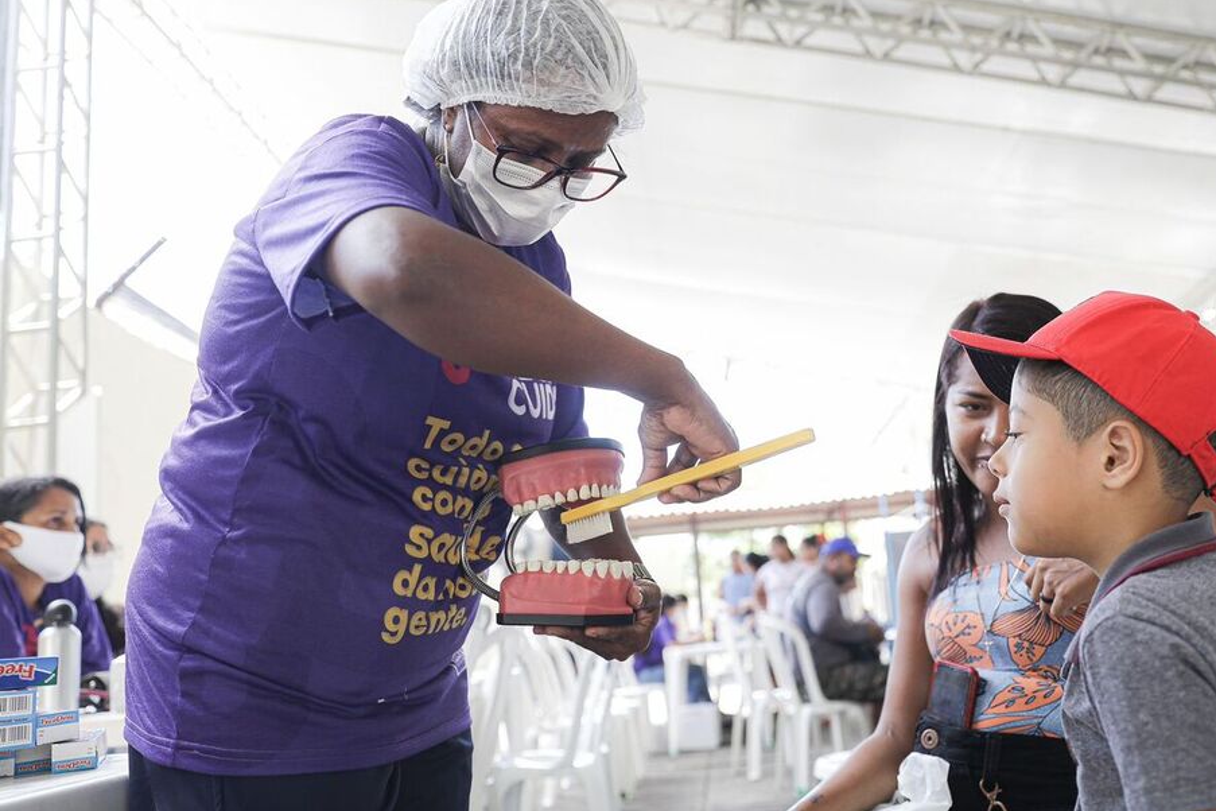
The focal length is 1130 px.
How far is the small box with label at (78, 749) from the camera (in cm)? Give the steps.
Opposite edges: (50, 751), (107, 751)
Actual size ≈ 6.8 cm
Size in pixels = 107 - 50 = 57 px
Depth = focal length · actual size / size in pixels = 1130 · 6.8 / 57 = 134.8 cm
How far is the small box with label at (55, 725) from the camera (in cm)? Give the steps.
Opposite edges: (36, 727), (81, 727)
Actual size ≈ 5.4 cm
Size in pixels = 81 - 36 = 45 px
Depth = focal length · actual size / size in pixels = 1130 · 5.4 / 45 = 135.6 cm
